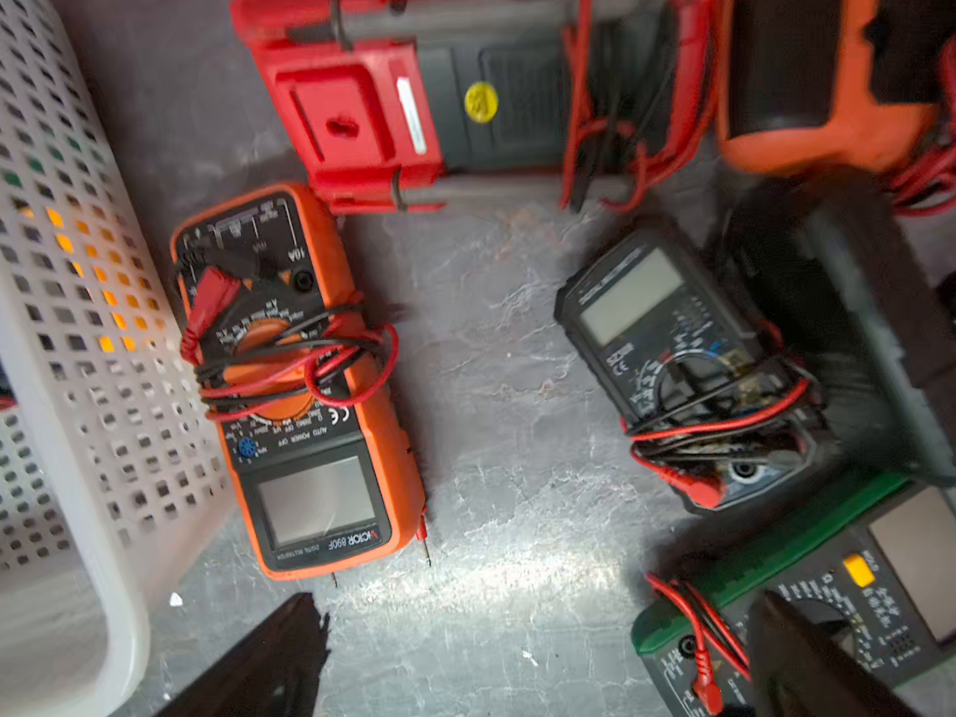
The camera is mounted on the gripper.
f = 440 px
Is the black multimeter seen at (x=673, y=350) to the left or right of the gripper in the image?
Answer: Right
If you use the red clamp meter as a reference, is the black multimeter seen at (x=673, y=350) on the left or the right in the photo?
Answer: Right
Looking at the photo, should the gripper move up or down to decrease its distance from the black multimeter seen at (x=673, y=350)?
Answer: Up
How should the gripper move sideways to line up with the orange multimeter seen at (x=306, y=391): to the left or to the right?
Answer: Left
